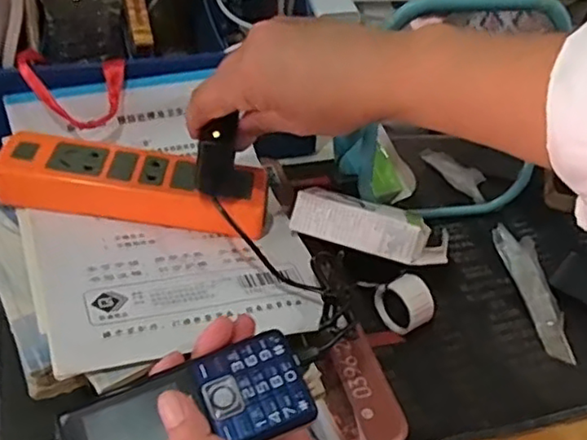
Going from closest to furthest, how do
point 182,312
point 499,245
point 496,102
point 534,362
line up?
point 496,102, point 182,312, point 534,362, point 499,245

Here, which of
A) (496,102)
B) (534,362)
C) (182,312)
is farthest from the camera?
(534,362)

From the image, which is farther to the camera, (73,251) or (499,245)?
(499,245)

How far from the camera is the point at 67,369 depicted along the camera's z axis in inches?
12.96

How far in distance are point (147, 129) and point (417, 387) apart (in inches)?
11.18

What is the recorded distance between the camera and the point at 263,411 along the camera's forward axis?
31.7 cm

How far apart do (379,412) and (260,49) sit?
0.744 feet

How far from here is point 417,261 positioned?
1.412ft

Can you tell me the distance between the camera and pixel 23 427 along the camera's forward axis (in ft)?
1.16

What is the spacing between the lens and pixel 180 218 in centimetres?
43.8

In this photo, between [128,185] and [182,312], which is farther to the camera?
[128,185]

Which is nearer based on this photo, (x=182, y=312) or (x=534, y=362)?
(x=182, y=312)

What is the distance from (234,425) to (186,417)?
0.096ft

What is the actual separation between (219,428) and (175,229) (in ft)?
0.53

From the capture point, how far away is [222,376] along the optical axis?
32.5 centimetres

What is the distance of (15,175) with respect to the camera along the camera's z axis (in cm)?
41.7

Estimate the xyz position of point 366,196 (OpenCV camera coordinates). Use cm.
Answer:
(5.9, -1.6, 50.6)

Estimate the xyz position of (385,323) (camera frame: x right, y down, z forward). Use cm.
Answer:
(6.6, 7.5, 44.1)

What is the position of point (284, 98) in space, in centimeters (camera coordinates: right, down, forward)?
(-0.5, -6.7, 36.8)

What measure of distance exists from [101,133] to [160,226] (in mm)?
107

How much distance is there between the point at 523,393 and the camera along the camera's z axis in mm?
404

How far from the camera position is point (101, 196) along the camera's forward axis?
1.404 ft

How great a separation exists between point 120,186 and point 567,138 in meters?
0.28
